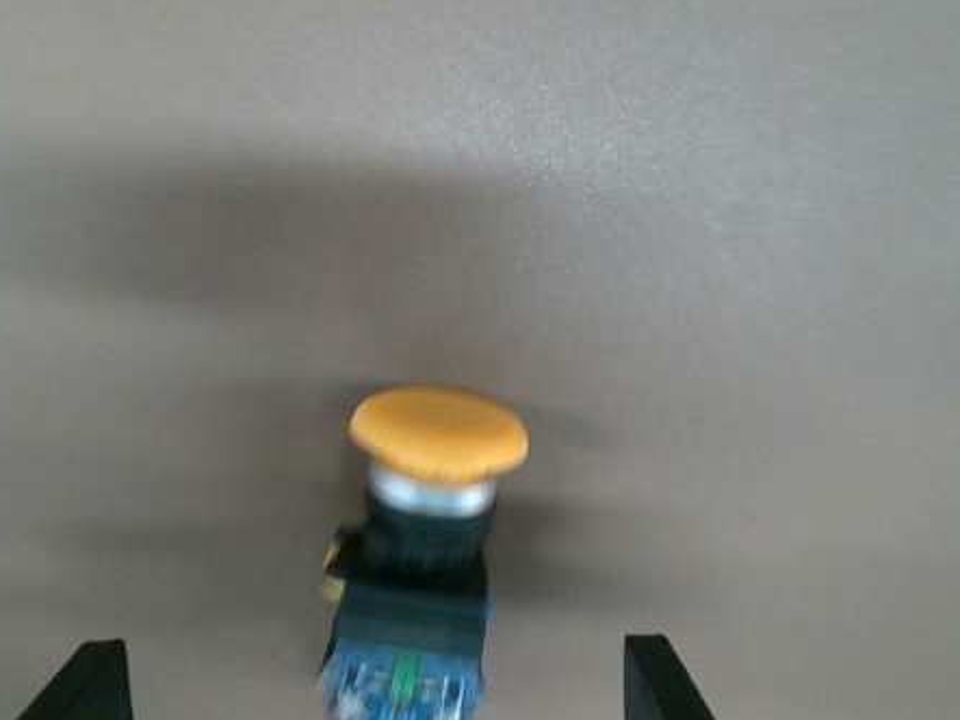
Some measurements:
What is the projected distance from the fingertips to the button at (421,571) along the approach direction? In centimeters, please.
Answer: 2.8
